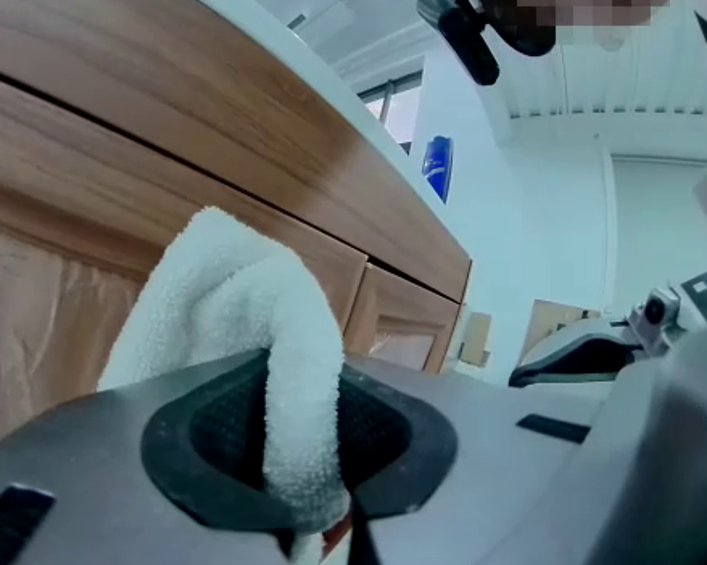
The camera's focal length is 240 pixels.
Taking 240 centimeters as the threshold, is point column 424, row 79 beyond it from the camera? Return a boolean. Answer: true
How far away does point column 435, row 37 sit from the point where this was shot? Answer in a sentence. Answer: The range from the camera to point column 435, row 37 is 325.1 centimeters.
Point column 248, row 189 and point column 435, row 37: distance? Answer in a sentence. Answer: A straight line from point column 248, row 189 to point column 435, row 37 would be 573.6 centimeters long.
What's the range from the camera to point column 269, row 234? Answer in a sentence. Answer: The estimated depth of point column 269, row 234 from the camera is 11.2 centimeters.
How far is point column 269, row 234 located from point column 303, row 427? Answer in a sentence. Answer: The distance from point column 269, row 234 to point column 303, row 427 is 8.5 centimeters.
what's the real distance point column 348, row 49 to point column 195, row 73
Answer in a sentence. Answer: Point column 348, row 49 and point column 195, row 73 sit about 671.1 centimeters from each other.
